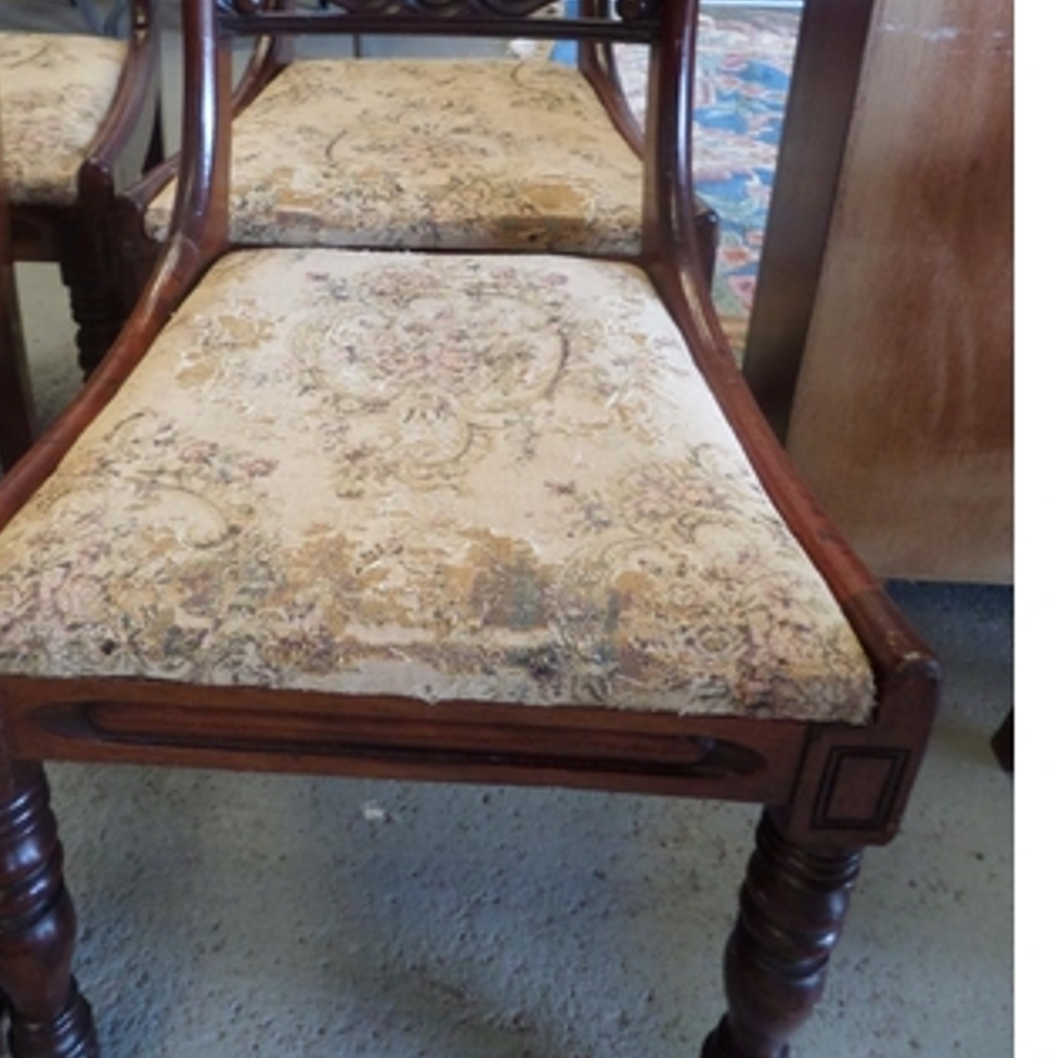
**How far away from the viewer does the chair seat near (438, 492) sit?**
0.745 metres

